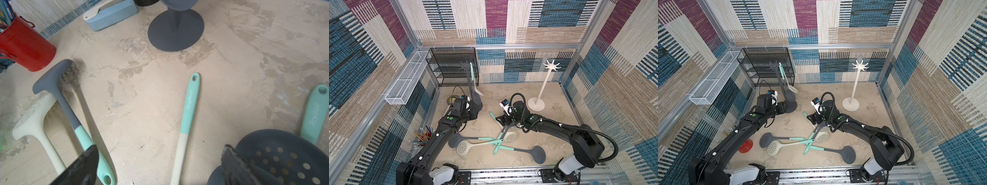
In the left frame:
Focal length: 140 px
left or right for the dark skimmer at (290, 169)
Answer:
right
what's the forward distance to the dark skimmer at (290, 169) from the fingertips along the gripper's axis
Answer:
40 millimeters ahead.
